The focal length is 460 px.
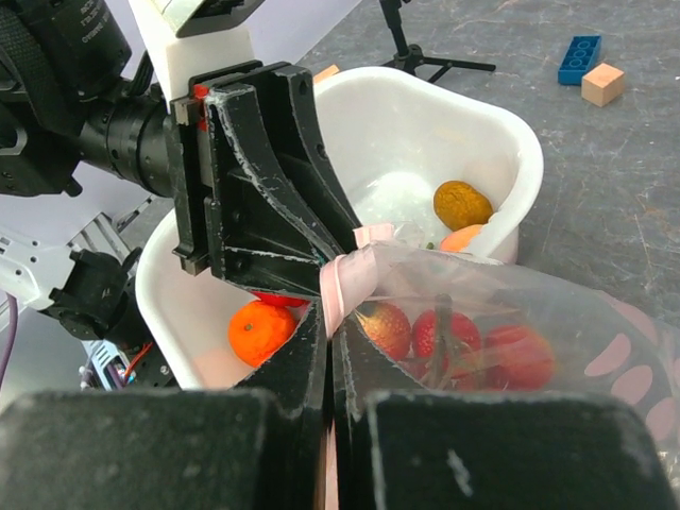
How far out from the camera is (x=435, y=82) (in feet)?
2.130

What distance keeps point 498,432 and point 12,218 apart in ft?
2.886

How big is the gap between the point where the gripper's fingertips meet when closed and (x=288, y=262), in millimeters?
81

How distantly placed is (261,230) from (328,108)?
315 millimetres

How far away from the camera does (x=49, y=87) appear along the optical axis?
0.217m

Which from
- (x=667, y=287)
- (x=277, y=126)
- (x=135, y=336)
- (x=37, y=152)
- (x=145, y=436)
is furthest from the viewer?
(x=135, y=336)

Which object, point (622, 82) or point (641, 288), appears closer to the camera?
point (641, 288)

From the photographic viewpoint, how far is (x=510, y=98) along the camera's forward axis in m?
0.582

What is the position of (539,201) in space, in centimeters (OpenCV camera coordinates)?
(21.2, -5.7, 49.0)

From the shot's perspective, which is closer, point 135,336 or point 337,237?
point 337,237

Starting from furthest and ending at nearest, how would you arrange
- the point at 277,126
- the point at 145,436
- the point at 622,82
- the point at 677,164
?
1. the point at 622,82
2. the point at 677,164
3. the point at 277,126
4. the point at 145,436

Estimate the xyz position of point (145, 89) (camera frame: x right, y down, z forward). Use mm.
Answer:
(-105, -89, 246)

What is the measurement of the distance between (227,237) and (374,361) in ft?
0.476

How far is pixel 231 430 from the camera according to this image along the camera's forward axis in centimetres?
3.2

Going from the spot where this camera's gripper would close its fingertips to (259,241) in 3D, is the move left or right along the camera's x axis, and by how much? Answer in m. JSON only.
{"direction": "left", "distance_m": 0.037}

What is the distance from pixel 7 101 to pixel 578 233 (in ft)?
1.532

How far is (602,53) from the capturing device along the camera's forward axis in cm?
56.6

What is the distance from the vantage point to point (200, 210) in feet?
0.729

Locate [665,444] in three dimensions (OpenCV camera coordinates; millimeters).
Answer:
(241, 141, 339)

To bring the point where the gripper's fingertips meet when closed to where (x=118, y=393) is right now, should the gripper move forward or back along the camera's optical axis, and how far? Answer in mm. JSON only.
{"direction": "back", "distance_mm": 115}

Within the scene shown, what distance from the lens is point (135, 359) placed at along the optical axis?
569mm

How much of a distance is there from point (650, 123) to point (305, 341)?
53.6 cm

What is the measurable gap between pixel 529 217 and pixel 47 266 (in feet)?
1.659

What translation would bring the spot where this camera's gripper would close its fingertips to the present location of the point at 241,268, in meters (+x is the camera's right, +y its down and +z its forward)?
(-0.047, -0.010, 0.086)

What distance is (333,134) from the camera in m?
0.522

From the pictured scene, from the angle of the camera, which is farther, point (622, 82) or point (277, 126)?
point (622, 82)

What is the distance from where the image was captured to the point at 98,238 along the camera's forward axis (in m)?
0.773
